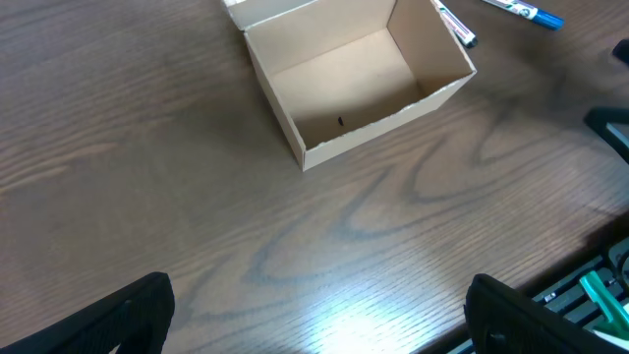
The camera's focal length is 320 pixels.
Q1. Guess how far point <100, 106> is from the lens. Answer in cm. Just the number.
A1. 39.0

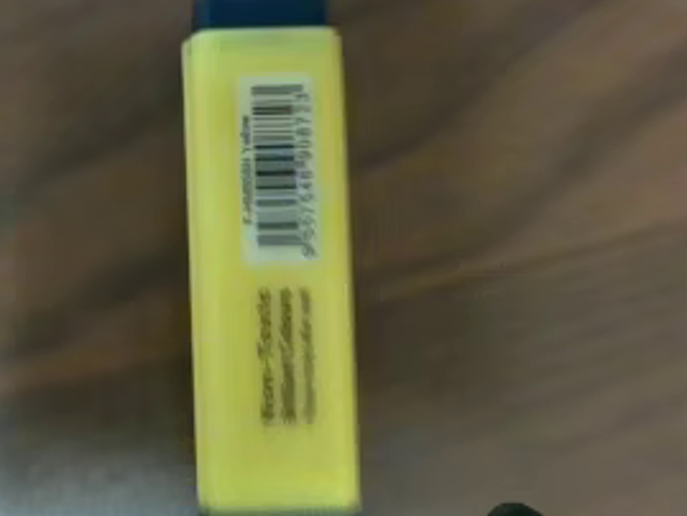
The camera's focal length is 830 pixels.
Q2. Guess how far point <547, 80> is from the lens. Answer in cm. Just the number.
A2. 15.2

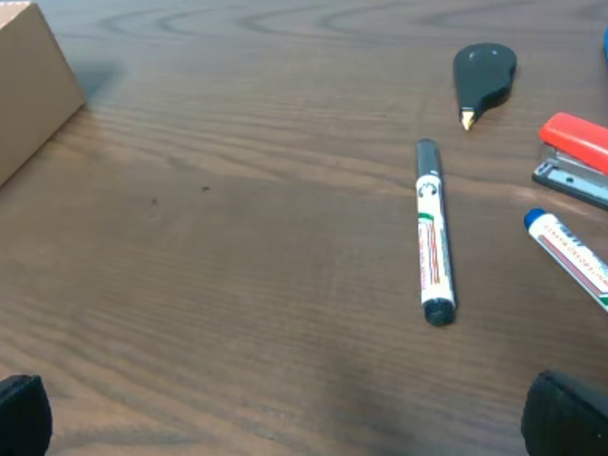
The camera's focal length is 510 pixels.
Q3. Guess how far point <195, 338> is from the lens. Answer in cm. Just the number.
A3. 27.2

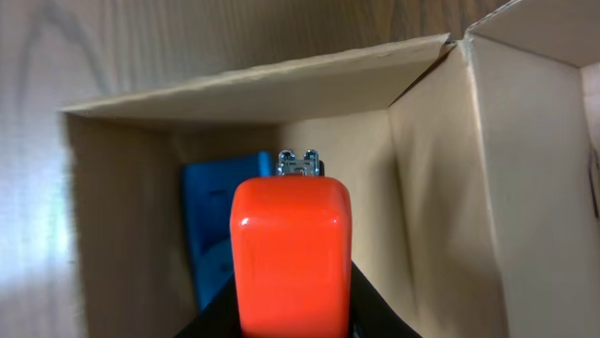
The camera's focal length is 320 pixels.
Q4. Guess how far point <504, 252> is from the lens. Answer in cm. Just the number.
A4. 10.5

